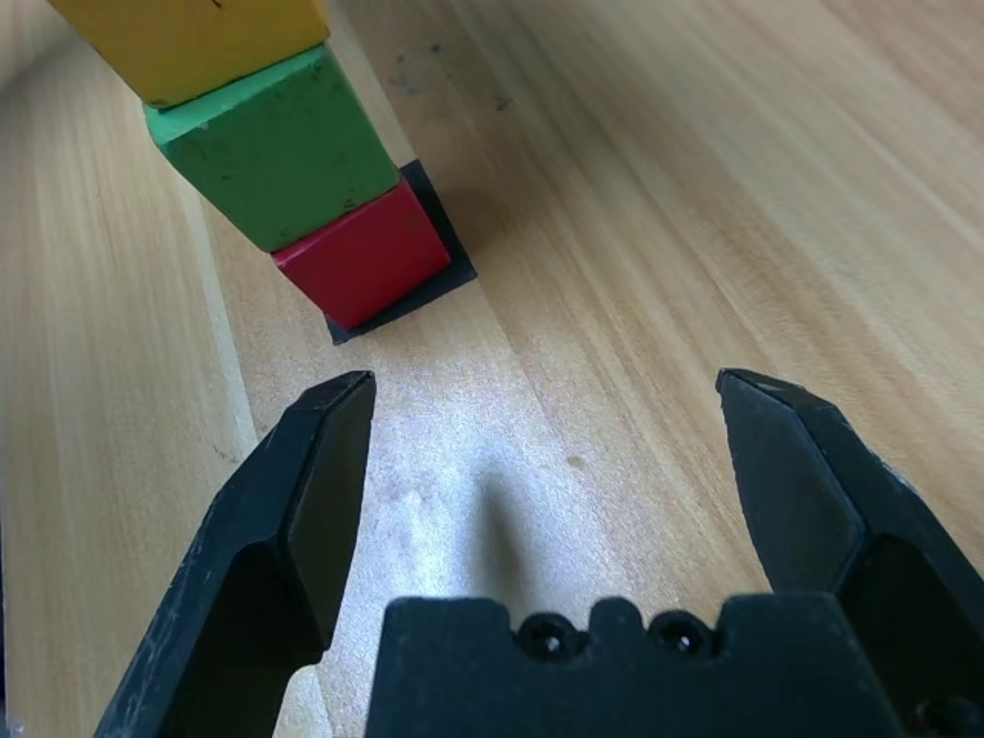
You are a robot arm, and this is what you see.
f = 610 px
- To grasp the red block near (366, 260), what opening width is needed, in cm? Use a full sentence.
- The span of the red block near (366, 260) from edge to edge is 4.0 centimeters.
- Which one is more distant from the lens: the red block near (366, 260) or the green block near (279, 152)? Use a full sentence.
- In terms of distance to the camera, between the red block near (366, 260) and the green block near (279, 152) the larger belongs to the red block.
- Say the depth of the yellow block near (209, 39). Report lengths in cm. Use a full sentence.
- From the lens, the yellow block near (209, 39) is about 11.3 centimeters away.
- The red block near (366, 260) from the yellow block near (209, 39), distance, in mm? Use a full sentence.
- Going straight from the red block near (366, 260) to the yellow block near (209, 39) covers 66 millimeters.
